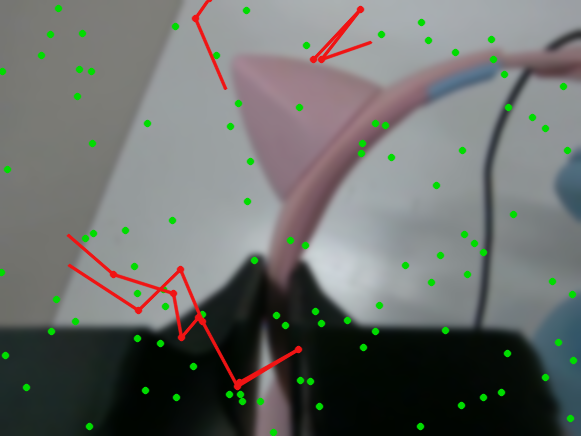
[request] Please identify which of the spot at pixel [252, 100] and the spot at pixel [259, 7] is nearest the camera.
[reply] The spot at pixel [252, 100].
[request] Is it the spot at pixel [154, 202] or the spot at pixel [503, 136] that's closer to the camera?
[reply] The spot at pixel [503, 136].
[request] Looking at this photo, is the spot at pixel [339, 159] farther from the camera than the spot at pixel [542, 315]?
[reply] Nope.
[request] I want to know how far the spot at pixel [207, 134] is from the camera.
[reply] Approx. 452 mm.
